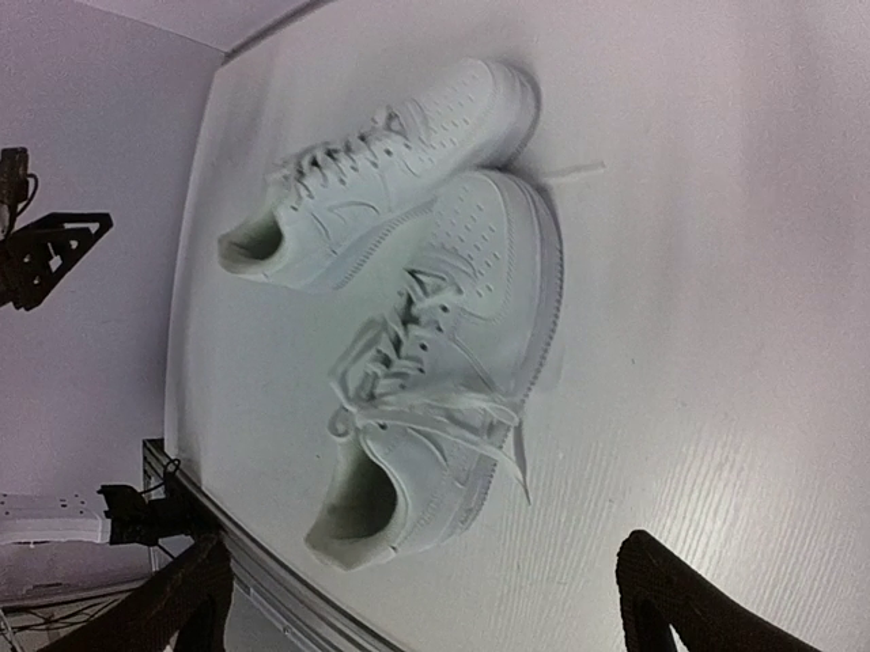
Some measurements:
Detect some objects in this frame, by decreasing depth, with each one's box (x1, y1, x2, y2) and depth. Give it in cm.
1. white sneaker: [219, 60, 538, 292]; 32.4 cm
2. white sneaker: [306, 171, 563, 569]; 28.5 cm

